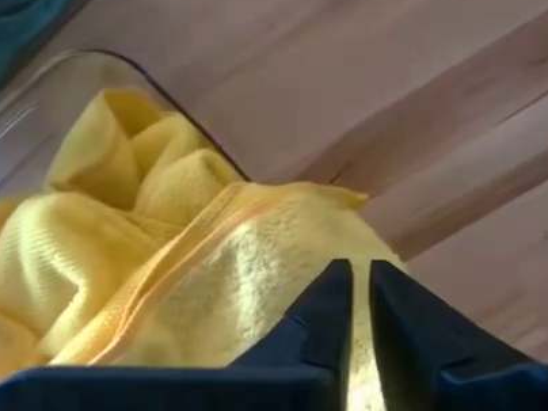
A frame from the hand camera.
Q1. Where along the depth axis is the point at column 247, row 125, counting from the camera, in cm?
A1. 27.8 cm

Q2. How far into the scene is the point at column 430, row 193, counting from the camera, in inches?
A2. 10.3 in

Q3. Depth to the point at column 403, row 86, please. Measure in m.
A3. 0.259 m

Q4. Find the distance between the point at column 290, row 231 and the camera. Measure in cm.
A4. 15.9 cm

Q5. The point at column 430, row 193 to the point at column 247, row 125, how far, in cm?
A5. 12.1 cm

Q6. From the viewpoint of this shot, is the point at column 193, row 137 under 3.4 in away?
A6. nope

